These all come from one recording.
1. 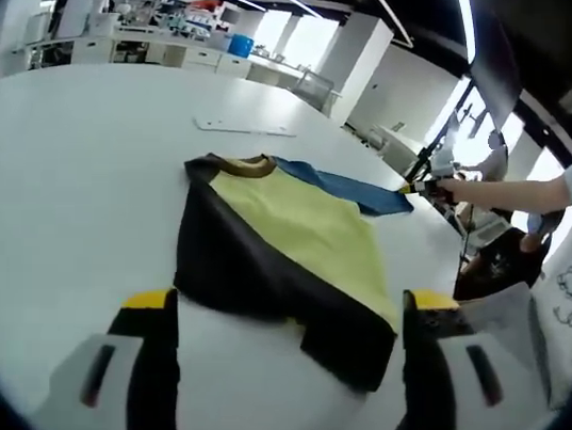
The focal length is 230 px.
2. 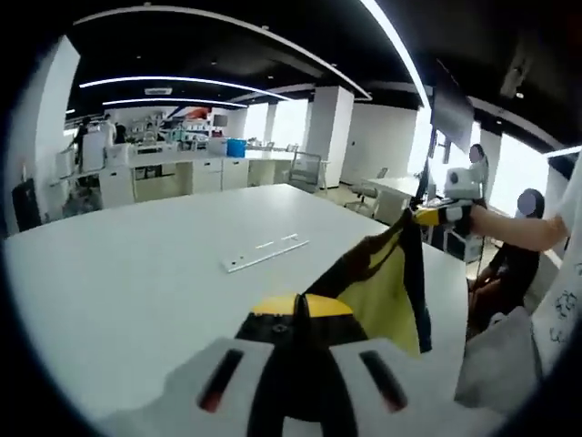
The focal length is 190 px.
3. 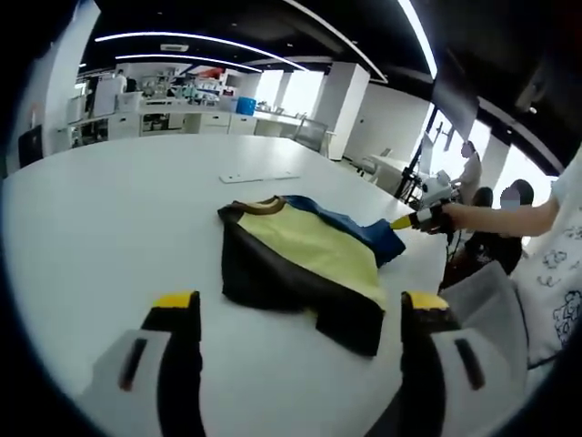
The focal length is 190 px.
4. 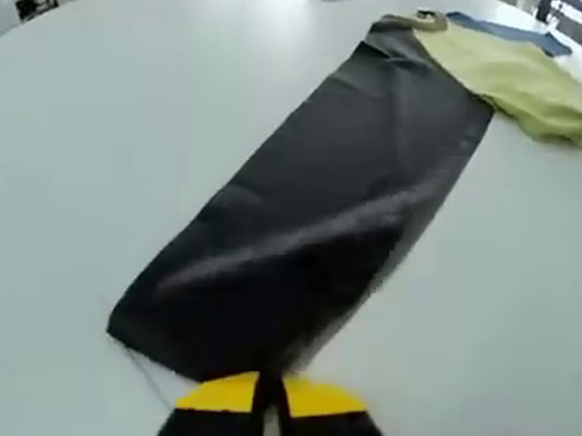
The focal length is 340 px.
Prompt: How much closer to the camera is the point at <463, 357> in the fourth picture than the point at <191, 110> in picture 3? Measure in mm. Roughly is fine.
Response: 1722 mm.

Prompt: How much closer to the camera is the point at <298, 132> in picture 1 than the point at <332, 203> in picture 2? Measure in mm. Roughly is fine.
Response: 402 mm.

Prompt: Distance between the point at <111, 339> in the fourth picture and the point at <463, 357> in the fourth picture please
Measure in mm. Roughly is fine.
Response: 158 mm.

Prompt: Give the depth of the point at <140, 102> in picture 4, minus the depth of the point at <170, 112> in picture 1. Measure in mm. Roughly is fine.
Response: -166 mm.

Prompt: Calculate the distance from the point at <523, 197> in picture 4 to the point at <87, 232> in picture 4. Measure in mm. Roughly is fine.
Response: 275 mm.

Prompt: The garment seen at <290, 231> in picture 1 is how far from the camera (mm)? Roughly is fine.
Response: 297 mm.

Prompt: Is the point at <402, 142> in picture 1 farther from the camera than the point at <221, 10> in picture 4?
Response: Yes.

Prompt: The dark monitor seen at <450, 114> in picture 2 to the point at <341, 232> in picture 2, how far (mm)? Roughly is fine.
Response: 797 mm.

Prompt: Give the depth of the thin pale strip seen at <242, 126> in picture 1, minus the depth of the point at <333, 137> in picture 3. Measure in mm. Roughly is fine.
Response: -3857 mm.

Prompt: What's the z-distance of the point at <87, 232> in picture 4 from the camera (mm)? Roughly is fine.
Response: 165 mm.

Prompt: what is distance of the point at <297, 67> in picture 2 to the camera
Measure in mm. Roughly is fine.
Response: 3324 mm.

